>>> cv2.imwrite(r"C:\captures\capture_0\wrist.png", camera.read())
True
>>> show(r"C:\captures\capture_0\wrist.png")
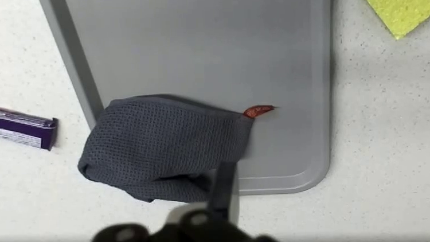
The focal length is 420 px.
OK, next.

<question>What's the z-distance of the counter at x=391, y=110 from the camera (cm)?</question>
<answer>Approximately 50.5 cm.</answer>
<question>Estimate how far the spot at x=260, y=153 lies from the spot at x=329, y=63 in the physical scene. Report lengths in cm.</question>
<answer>Approximately 16.4 cm.</answer>
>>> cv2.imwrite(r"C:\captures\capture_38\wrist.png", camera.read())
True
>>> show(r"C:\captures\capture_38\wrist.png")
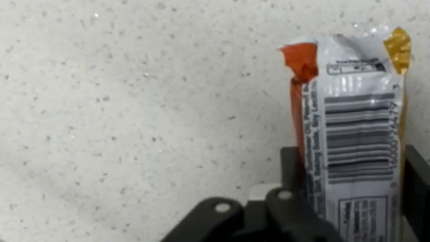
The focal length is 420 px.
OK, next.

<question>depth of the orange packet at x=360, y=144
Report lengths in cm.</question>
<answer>Approximately 14.1 cm.</answer>
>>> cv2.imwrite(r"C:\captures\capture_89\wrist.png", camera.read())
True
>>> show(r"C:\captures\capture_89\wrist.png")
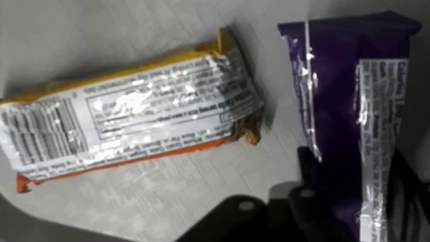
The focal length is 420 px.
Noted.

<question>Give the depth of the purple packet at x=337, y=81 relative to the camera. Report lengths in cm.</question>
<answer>Approximately 13.6 cm.</answer>
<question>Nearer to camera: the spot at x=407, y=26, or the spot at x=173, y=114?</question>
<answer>The spot at x=407, y=26.</answer>
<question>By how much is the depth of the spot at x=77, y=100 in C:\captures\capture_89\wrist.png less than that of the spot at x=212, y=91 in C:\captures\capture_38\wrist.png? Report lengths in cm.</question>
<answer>3.2 cm.</answer>
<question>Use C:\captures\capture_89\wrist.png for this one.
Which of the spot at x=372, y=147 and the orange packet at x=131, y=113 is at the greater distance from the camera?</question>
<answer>The orange packet at x=131, y=113.</answer>
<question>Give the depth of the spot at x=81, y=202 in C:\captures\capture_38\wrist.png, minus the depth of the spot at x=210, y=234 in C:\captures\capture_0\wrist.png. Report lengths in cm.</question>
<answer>14.0 cm.</answer>
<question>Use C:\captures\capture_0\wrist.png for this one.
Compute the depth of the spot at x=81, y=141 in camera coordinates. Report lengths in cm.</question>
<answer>Approximately 59.7 cm.</answer>
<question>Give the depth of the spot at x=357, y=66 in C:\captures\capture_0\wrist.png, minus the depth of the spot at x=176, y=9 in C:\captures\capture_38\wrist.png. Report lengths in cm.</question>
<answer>28.0 cm.</answer>
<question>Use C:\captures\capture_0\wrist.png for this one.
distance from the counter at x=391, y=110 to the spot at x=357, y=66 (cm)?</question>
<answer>Approximately 7.9 cm.</answer>
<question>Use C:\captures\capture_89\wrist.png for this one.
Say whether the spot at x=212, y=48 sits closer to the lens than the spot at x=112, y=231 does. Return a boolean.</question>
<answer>True</answer>
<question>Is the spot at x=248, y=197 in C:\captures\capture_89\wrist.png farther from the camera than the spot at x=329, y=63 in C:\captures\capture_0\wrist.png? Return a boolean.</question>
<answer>False</answer>
